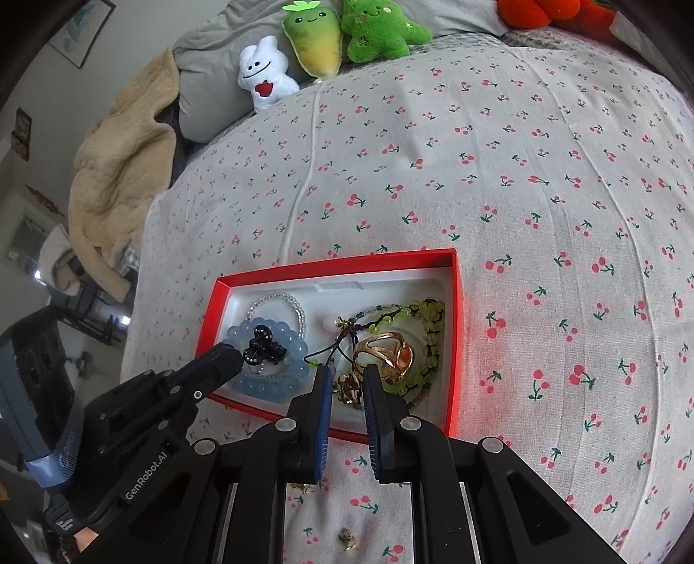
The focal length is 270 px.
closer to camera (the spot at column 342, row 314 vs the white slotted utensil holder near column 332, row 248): Not in this picture
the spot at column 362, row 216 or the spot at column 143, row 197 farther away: The spot at column 143, row 197
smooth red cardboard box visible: True
